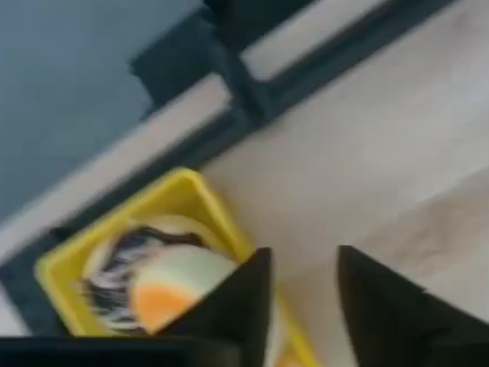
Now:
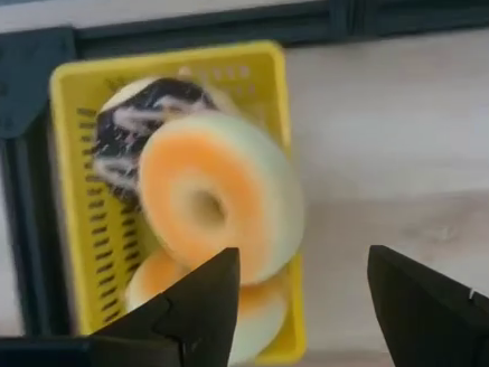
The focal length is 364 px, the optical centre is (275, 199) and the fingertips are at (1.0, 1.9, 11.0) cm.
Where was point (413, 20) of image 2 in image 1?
[305, 85]
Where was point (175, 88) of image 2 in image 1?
[131, 242]
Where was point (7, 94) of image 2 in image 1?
[29, 300]
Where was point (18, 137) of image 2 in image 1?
[49, 330]
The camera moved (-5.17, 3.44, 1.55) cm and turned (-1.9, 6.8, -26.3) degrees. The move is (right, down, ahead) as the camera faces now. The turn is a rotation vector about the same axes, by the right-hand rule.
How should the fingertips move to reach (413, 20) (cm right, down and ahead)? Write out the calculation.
In image 1: (305, 85)
Lens distortion: small
Without the rotation = (305, 85) rotated by (1.9, -6.8, 26.3) degrees = (313, 89)
Disparity in x = 313 - 413 = -100 px
Pixels from centre = 313 - 275 = 38 px
Depth = (focal length × move right - pixels from centre × move ahead) / disparity = (364 × (-5.17) - 38 × 1.55) / (-100) = (-1881.88 - 58.9) / (-100) = -1940.78 / (-100) = 19.4 cm
Right of the camera = (x - centre x) × depth / focal length = (413 - 275) × 19.4 / 364 = 7.4 cm
Down from the camera = (y - centre y) × depth / focal length = (20 - 199) × 19.4 / 364 = -9.5 cm
Offset = (right, down, depth) - fingertips = (7.4, -9.5, 19.4) - (1.0, 1.9, 11.0) = (6.4, -11.4, 8.4) cm
Between the fingers? no
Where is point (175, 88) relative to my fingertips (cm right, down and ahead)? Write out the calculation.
In image 1: (131, 242)
Lens distortion: small
Without the rotation = (131, 242) rotated by (1.9, -6.8, 26.3) degrees = (78, 150)
Disparity in x = 78 - 175 = -97 px
Pixels from centre = 78 - 275 = -197 px
Depth = (focal length × move right - pixels from centre × move ahead) / disparity = (364 × (-5.17) - (-197) × 1.55) / (-97) = (-1881.88 - (-305.35)) / (-97) = -1576.53 / (-97) = 16.3 cm
Right of the camera = (x - centre x) × depth / focal length = (175 - 275) × 16.3 / 364 = -4.5 cm
Down from the camera = (y - centre y) × depth / focal length = (88 - 199) × 16.3 / 364 = -5.0 cm
Offset = (right, down, depth) - fingertips = (-4.5, -5.0, 16.3) - (1.0, 1.9, 11.0) = (-5.5, -6.9, 5.3) cm
Between the fingers? no
